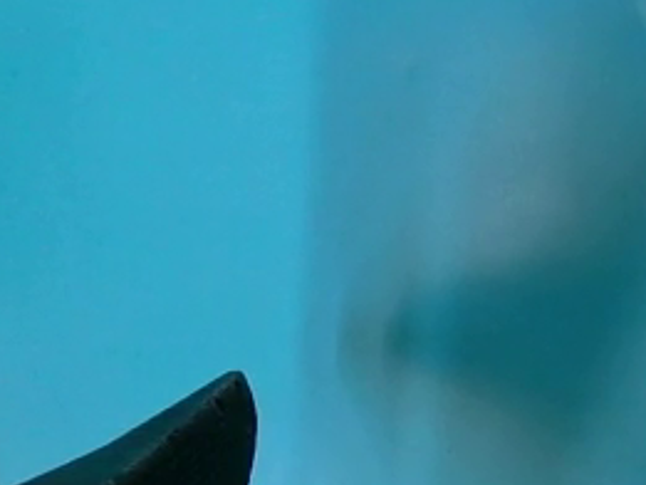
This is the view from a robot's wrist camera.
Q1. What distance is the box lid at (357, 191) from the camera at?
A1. 14.9 cm

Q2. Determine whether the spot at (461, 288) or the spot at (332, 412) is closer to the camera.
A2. the spot at (461, 288)

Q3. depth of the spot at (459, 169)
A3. 13.5 cm

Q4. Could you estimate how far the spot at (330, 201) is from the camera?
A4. 15.3 cm

